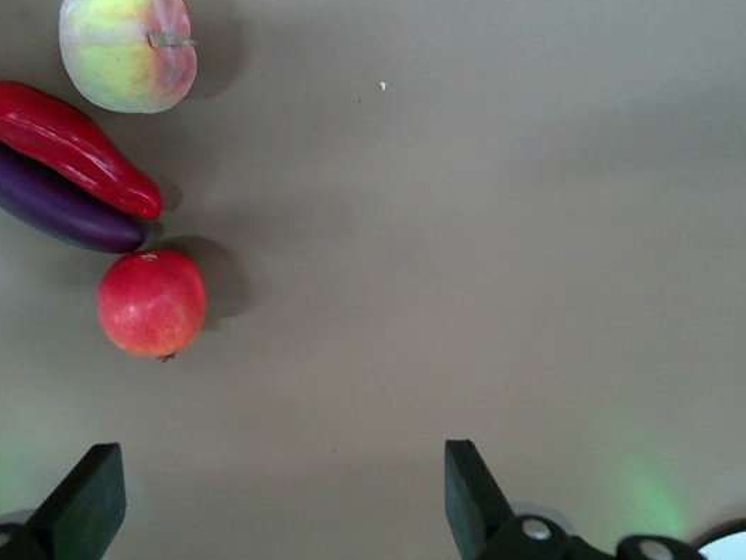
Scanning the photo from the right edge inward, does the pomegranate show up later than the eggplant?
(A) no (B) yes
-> (A) no
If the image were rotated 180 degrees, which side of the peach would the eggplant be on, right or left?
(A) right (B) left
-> (A) right
